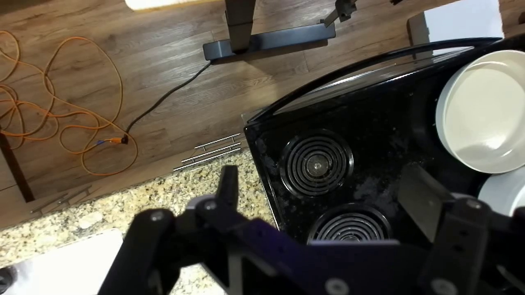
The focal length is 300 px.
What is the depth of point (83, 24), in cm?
146.3
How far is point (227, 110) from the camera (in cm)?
157.8
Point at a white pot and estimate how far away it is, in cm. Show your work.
Location: (485, 111)
Endpoints: (480, 58), (480, 171)
Span in pixels = 171 - 58 = 113 px
Real span ≈ 26.2 cm
Distance from the camera = focal length · real span / span in pixels = 300 · 26.2 / 113 = 69.6 cm
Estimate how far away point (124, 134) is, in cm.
154.9
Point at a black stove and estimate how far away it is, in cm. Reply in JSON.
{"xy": [381, 123], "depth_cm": 71.2}
